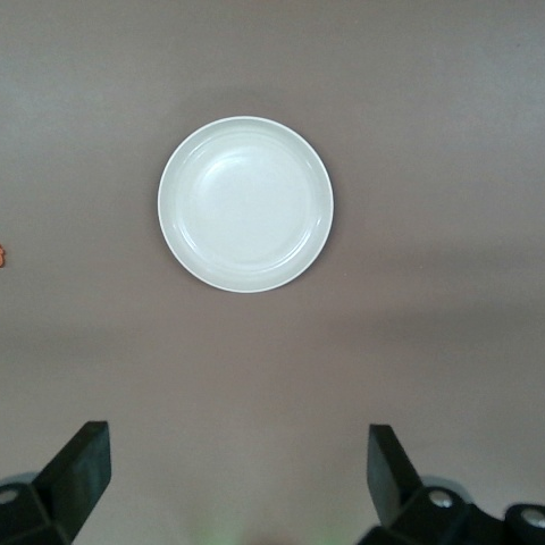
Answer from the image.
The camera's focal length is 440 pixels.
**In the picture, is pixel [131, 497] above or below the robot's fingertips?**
below

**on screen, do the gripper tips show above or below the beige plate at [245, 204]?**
below

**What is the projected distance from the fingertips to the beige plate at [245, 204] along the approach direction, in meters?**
0.365

